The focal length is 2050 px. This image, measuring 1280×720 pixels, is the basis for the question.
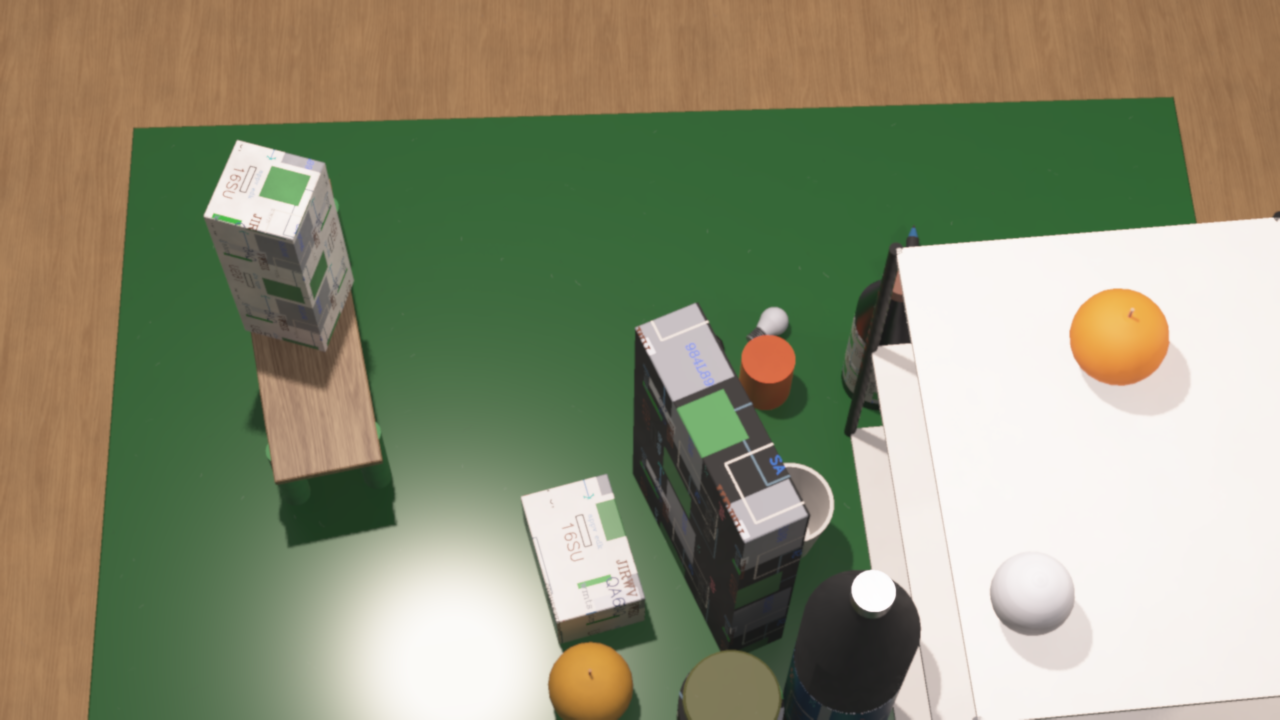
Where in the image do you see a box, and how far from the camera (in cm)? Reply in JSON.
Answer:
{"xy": [715, 481], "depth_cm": 149.6}

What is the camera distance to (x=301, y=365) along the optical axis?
174.7 cm

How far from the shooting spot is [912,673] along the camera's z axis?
172.7 centimetres

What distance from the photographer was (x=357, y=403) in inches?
68.18

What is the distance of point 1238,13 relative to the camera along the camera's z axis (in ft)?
9.104

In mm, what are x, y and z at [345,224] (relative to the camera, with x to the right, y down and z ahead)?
(-276, -127, 1916)

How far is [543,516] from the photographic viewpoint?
172.8cm

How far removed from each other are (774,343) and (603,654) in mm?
322

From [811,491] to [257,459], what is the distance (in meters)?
0.490

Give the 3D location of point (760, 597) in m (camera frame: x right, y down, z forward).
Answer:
(0.095, 0.187, 1.612)

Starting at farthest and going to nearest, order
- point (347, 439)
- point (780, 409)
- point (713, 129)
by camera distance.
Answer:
point (713, 129) → point (780, 409) → point (347, 439)

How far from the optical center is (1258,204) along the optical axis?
104.14 inches

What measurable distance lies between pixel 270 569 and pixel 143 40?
1196mm

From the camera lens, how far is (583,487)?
174.0 centimetres

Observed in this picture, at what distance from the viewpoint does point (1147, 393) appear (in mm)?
1475

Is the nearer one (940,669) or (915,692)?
(940,669)

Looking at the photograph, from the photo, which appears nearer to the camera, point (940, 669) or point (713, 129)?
point (940, 669)

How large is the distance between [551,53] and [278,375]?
1.096m
